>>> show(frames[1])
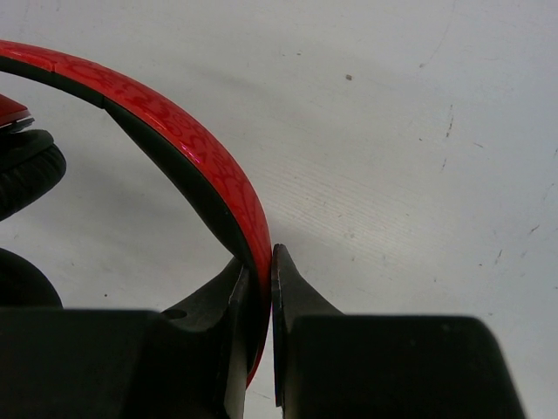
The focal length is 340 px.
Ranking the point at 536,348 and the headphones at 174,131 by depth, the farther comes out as the point at 536,348.
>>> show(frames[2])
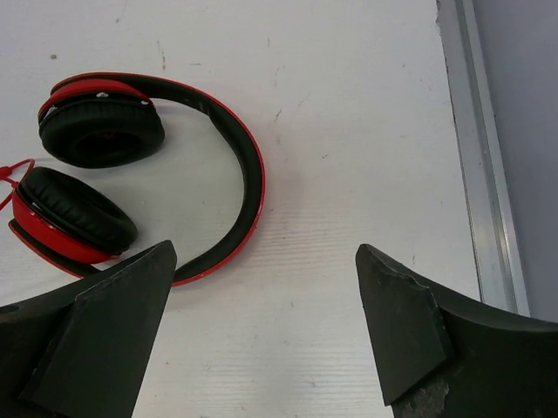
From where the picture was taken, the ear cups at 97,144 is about 29 centimeters away.
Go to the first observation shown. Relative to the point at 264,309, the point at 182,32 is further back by 23 centimeters.
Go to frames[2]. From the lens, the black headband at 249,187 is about 28 centimeters away.
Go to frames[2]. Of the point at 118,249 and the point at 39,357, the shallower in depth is the point at 39,357.
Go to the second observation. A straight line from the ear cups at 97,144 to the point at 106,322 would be 24 centimeters long.
